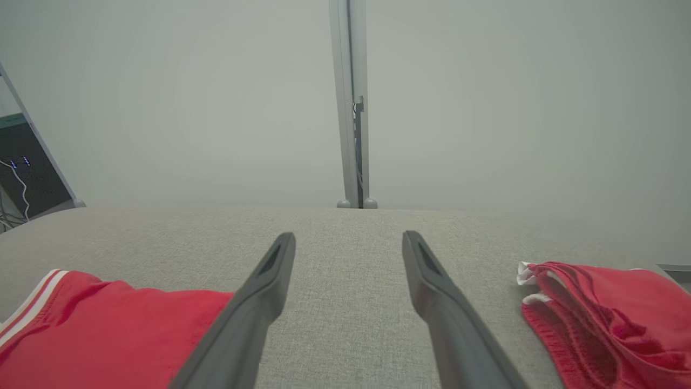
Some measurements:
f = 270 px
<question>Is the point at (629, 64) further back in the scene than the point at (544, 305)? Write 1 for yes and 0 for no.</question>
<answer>1</answer>
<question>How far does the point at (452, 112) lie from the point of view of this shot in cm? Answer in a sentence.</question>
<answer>The point at (452, 112) sits about 59.5cm away.</answer>
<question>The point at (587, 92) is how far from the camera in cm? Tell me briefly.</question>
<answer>Depth: 52.7cm.</answer>
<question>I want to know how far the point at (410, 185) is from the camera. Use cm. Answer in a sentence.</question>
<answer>It's roughly 69.4cm from the lens.</answer>
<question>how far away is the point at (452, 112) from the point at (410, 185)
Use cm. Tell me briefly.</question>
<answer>Close to 19.4cm.</answer>
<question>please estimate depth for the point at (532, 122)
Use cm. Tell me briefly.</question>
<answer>Roughly 57.3cm.</answer>
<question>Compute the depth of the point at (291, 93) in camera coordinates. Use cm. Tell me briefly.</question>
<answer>Around 63.4cm.</answer>
